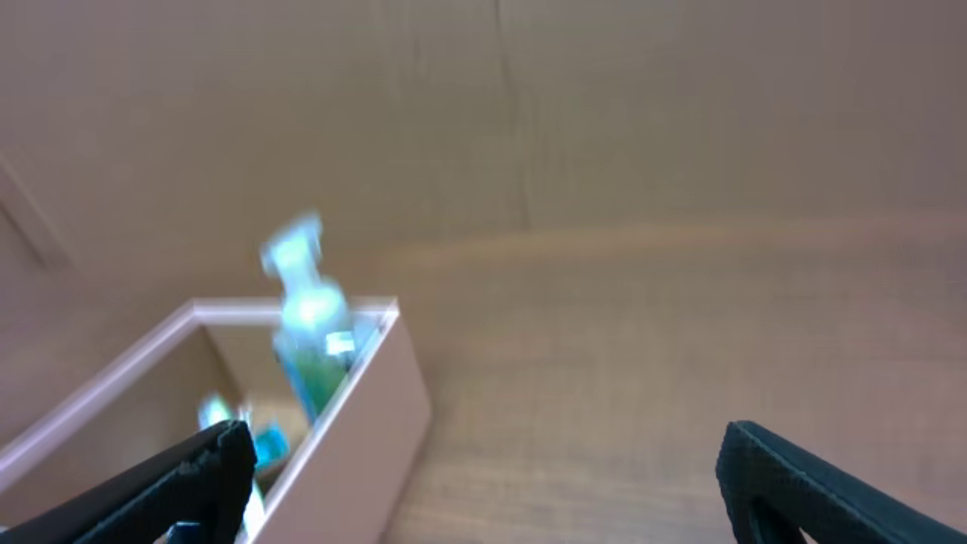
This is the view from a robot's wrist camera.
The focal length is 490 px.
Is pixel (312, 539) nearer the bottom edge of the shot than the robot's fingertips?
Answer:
Yes.
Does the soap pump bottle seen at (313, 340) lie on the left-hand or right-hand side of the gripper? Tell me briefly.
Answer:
Left, no doubt.
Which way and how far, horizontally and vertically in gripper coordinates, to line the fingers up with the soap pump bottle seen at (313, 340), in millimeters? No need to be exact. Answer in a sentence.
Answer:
You'd move 107 mm left and 100 mm down.
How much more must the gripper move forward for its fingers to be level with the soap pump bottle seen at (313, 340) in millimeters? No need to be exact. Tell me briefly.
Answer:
Approximately 193 mm.
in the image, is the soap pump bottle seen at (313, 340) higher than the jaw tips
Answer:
Yes.
